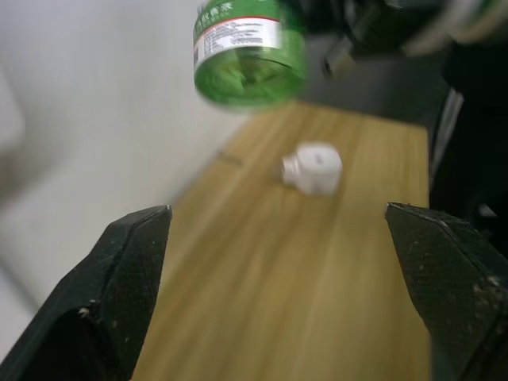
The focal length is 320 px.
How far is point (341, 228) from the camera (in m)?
0.382
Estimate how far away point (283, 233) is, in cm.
37.2
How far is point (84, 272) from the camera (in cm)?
6.5
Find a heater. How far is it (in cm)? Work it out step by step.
Location: (313, 168)
Endpoints: (281, 169), (342, 169)
Span in pixels = 342 − 281 = 61 px
Physical span ≈ 8.2 cm
Depth = focal length × physical span ÷ span in pixels = 320 × 8.2 ÷ 61 = 43.0 cm
